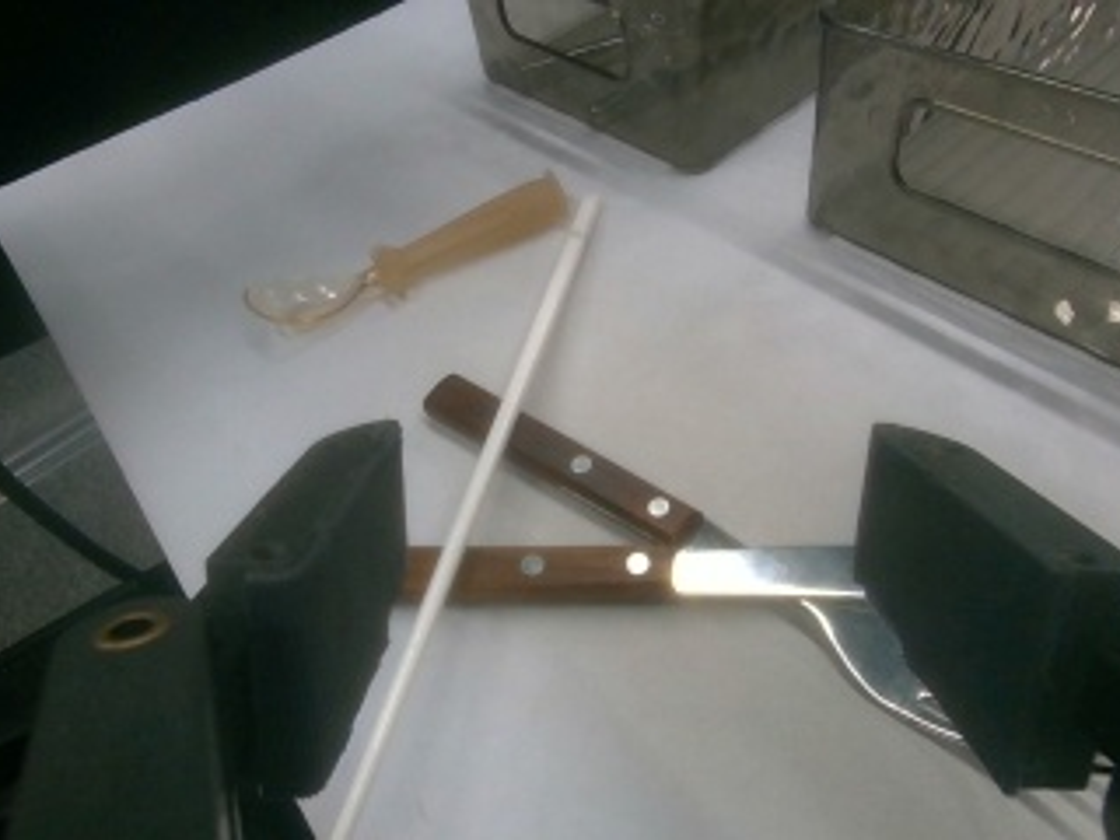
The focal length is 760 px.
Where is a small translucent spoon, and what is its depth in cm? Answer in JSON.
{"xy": [523, 211], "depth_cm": 29.8}
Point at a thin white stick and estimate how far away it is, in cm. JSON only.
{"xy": [572, 257], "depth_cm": 28.8}
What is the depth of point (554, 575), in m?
0.197
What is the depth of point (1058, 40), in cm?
33.3
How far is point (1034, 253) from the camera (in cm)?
21.8
